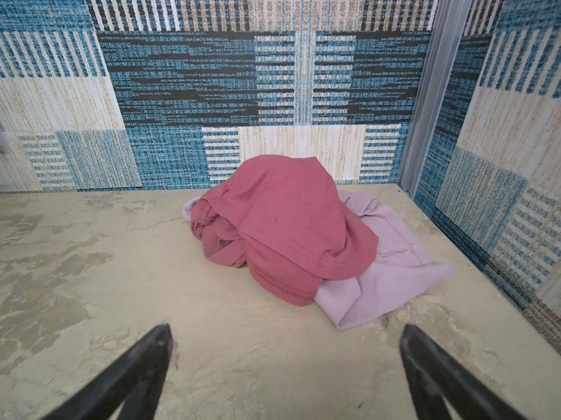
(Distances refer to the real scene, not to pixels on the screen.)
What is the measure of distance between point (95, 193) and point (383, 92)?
0.580 metres

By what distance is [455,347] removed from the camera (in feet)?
0.706

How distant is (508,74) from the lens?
29.4cm

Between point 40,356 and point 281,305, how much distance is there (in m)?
0.221

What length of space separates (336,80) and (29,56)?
0.518 m

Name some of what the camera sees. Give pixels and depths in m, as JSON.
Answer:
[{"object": "lilac cloth", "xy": [383, 280], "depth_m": 0.254}, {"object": "rose cloth", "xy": [281, 225], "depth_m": 0.240}]

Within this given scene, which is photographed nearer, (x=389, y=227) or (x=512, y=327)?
(x=512, y=327)

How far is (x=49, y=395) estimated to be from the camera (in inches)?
7.59

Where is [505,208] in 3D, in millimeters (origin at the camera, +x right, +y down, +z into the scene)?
(301, -2, 308)

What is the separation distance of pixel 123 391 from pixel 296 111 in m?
0.450

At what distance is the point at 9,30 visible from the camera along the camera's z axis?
377mm

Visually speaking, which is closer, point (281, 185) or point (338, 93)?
point (281, 185)

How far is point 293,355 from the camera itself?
0.214 metres

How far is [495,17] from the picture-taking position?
0.306 metres

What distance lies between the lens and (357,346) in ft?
0.715

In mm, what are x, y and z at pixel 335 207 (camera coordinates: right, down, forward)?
(60, -3, 259)

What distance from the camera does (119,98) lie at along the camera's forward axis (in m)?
0.431
